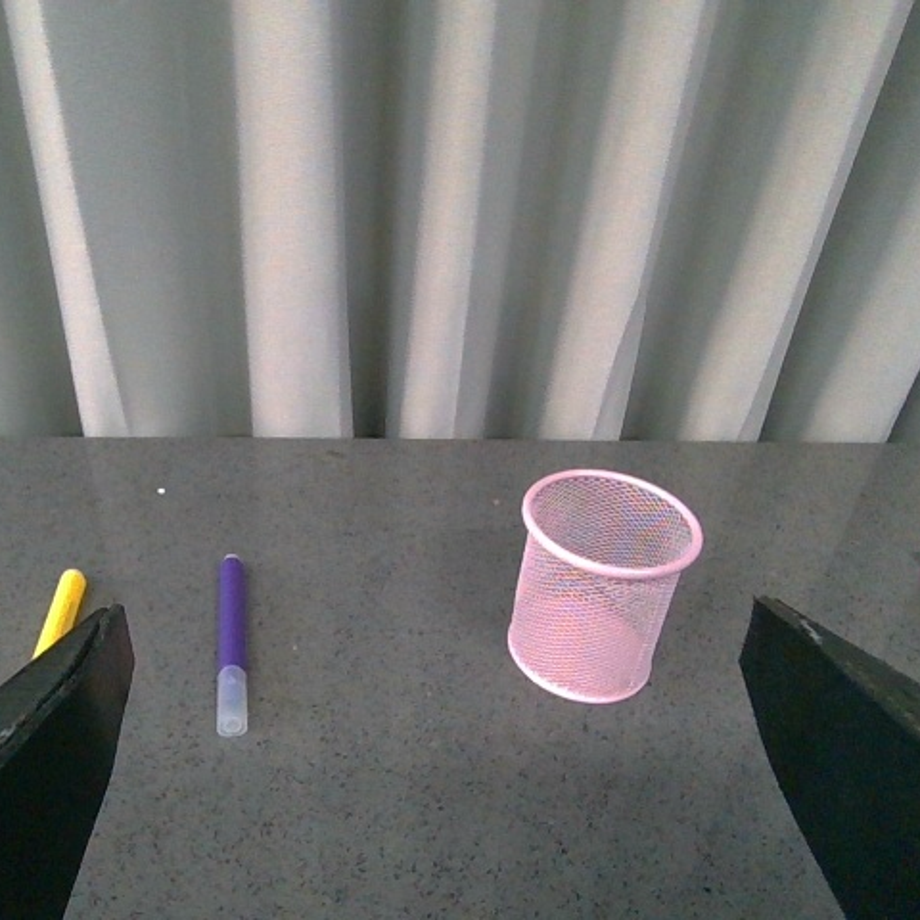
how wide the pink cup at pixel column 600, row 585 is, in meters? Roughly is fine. I'd put it at 0.08 m.
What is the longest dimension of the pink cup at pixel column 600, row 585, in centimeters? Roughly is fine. About 12 cm.
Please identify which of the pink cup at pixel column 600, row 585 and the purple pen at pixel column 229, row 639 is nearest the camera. The pink cup is closest.
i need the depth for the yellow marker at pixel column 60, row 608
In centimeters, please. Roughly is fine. Approximately 45 cm.
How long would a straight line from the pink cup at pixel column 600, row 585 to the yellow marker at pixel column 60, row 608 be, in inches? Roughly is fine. ~12 in
